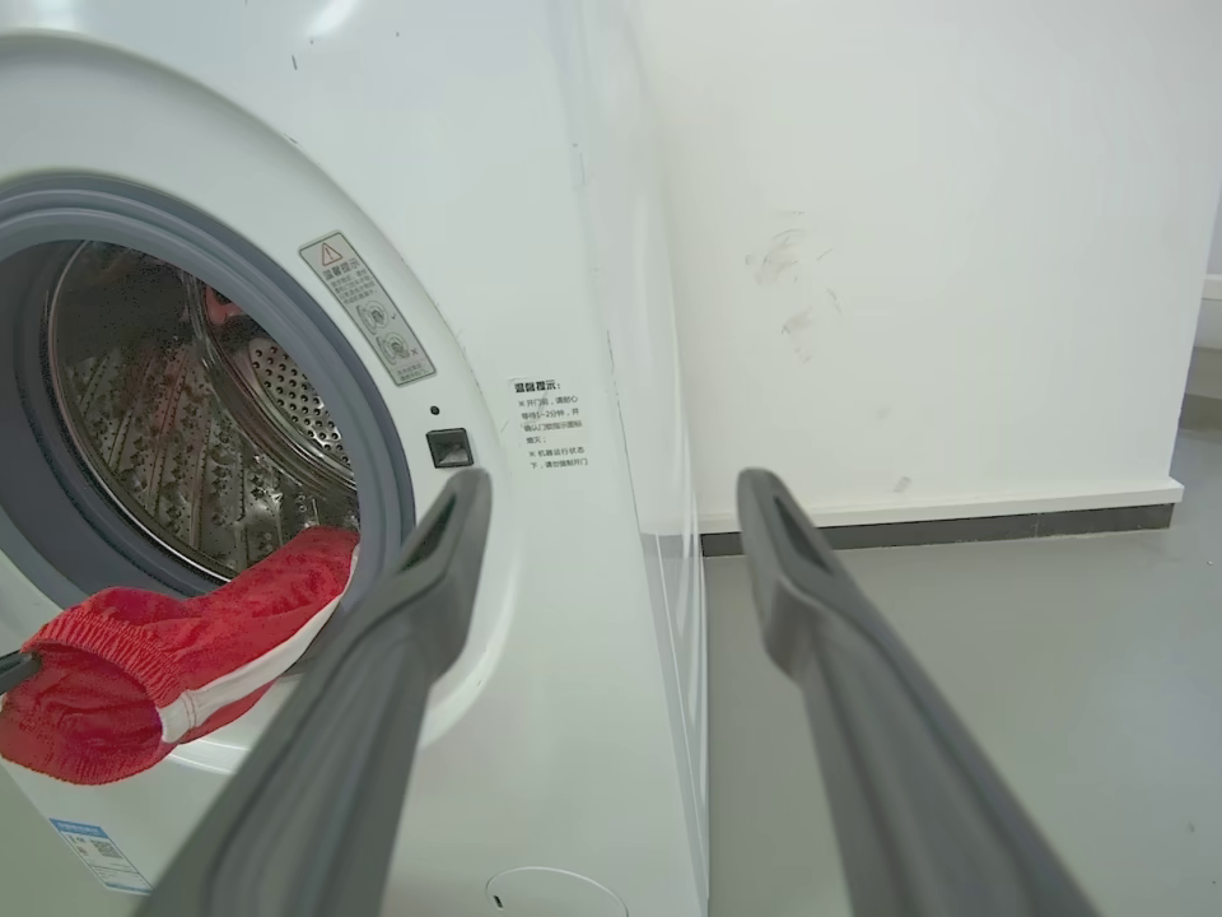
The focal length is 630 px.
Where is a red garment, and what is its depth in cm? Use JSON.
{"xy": [163, 661], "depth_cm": 29.5}
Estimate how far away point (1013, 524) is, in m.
0.921
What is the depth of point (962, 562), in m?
0.914
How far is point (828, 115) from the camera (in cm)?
76.6
